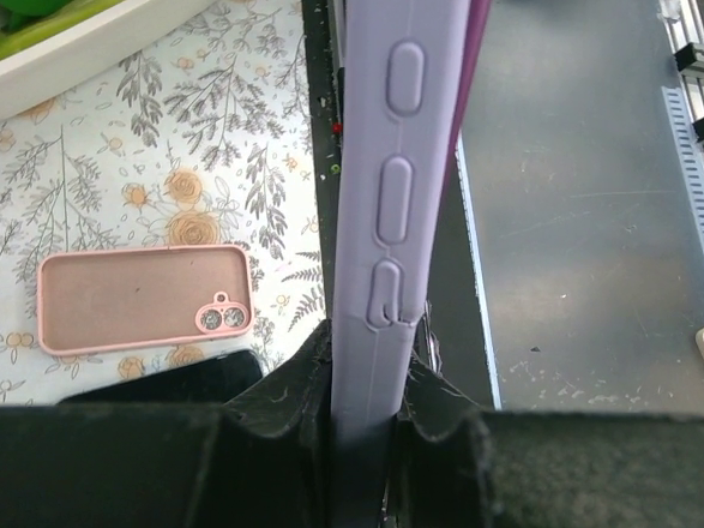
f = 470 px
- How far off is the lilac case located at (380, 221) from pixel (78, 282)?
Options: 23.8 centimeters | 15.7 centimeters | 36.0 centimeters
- 36.0 centimeters
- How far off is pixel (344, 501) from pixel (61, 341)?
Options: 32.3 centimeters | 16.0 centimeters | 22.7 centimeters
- 32.3 centimeters
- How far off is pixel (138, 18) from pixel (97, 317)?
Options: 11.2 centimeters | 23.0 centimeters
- 23.0 centimeters
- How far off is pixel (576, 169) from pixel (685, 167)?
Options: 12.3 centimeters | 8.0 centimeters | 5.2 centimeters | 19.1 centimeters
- 19.1 centimeters
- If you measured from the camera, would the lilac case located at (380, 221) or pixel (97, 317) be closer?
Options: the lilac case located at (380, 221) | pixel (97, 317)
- the lilac case located at (380, 221)
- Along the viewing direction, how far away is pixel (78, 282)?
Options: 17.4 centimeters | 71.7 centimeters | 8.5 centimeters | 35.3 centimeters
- 35.3 centimeters
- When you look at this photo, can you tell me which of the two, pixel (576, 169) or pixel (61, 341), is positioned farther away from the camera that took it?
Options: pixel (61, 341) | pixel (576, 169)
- pixel (576, 169)
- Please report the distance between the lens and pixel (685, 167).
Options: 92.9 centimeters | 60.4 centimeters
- 60.4 centimeters
